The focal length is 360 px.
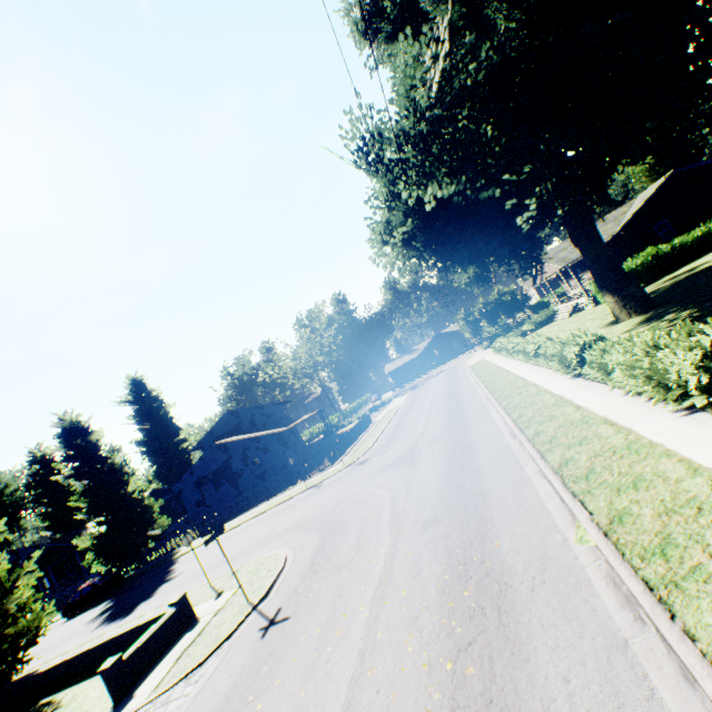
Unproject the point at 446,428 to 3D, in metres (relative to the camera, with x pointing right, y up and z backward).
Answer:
(4.70, -3.78, -18.47)

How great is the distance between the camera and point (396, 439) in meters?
23.1

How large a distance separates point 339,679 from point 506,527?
409cm

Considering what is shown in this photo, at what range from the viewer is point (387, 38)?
18109 millimetres

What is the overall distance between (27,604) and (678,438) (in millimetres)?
25735

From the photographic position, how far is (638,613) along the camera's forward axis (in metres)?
4.25

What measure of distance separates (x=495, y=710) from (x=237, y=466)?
34.3 meters

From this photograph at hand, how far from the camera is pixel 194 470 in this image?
34719mm

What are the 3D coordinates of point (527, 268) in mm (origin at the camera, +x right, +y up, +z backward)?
(12123, 6160, -25109)

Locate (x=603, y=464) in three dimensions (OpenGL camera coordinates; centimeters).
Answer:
(513, -225, -738)

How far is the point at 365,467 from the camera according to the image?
20234mm

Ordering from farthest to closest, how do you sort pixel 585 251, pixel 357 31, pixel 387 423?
1. pixel 387 423
2. pixel 585 251
3. pixel 357 31

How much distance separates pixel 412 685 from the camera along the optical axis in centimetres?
498

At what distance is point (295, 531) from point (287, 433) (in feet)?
98.2

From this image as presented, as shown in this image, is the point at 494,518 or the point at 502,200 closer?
the point at 494,518

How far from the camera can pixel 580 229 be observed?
19.6 meters

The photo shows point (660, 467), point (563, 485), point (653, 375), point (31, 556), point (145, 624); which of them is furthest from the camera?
point (31, 556)

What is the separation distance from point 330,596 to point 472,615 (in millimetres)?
4183

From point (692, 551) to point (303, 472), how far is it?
25542mm

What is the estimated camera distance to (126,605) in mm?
20406

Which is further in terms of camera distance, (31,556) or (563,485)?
(31,556)

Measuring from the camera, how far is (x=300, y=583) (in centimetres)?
1026

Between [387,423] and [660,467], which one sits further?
[387,423]
